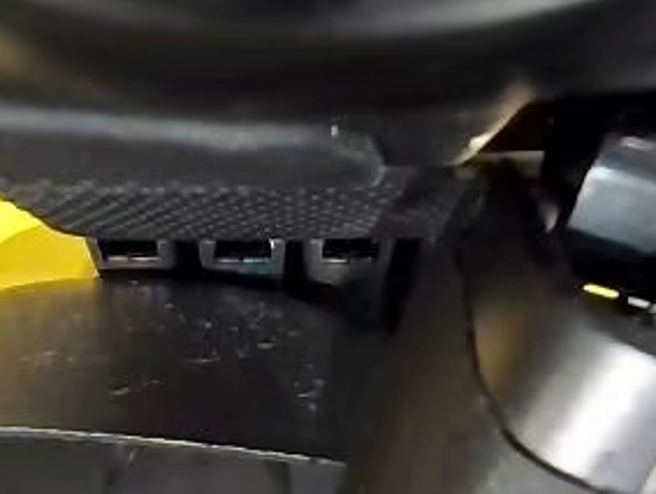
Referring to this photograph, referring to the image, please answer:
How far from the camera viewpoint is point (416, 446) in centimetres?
6.7

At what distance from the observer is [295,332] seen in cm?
14.4

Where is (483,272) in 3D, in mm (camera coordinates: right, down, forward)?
(14, 3, 65)

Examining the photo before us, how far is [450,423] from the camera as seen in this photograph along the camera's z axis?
6.3cm

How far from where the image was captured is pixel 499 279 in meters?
0.063

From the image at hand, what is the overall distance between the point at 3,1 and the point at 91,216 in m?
0.039

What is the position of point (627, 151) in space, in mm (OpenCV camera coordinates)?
(24, -7, 59)

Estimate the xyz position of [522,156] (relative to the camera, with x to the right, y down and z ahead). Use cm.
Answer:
(1.8, -0.8, 7.0)

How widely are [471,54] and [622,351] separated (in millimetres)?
25

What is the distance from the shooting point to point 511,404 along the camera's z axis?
2.25 inches

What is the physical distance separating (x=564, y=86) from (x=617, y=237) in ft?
0.045

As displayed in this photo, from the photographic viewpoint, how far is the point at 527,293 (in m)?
0.059

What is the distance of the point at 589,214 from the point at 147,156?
3.8cm

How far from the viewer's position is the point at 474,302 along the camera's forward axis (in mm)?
64

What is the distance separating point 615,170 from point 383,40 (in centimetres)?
2.2

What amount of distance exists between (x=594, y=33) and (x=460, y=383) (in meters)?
0.029

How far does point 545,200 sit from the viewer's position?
6.5cm

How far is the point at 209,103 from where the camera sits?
0.186 feet
